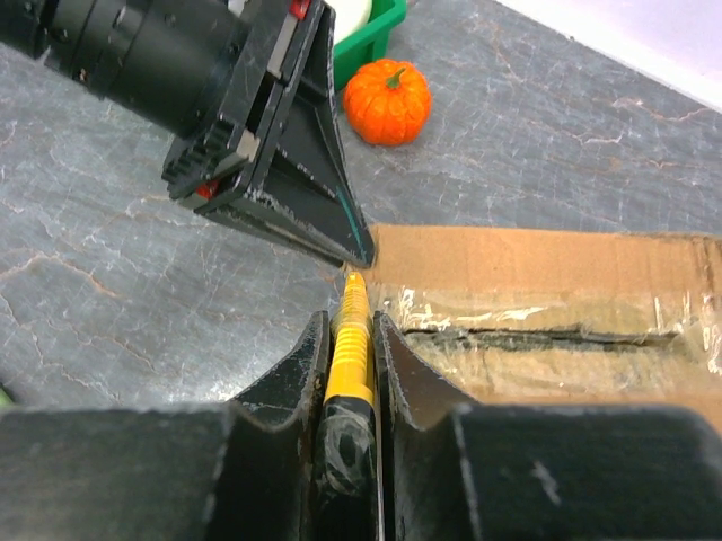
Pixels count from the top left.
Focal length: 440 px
Estimate the camera's range to pixel [607, 36]. I need it in metres. Format: JSON -> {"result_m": 0.495}
is the camera less than 0.08 m away from pixel [257, 173]
Format: JSON -> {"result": false}
what is distance of pixel [255, 269] to the camera
I need it in metres. Format: JSON -> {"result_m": 0.362}
the depth at pixel [386, 156] (metres)? Format: JSON -> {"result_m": 0.416}
